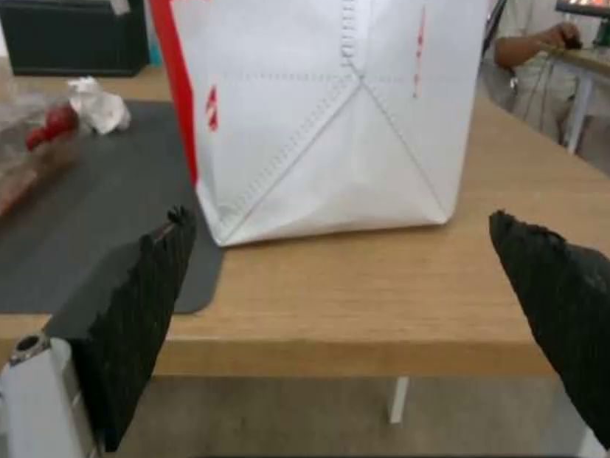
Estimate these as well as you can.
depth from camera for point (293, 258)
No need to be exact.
It's roughly 0.27 metres from the lens.

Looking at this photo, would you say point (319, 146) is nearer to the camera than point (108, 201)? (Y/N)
Y

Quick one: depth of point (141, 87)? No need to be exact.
Around 0.65 metres.

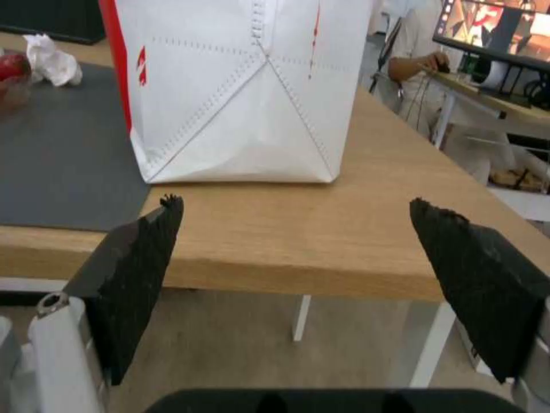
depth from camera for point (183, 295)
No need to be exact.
It's roughly 1.22 metres from the lens.

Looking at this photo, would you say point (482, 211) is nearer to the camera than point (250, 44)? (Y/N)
N

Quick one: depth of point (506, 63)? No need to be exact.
Around 1.07 metres.

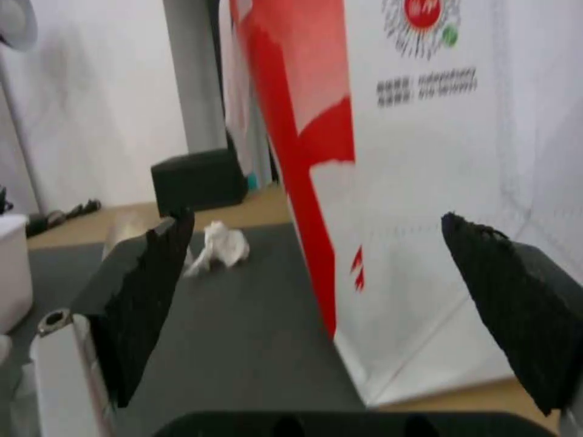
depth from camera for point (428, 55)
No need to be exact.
It's roughly 0.18 metres from the lens.

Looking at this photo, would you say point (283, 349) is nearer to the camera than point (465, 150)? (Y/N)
N

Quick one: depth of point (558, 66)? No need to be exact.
Around 0.17 metres.

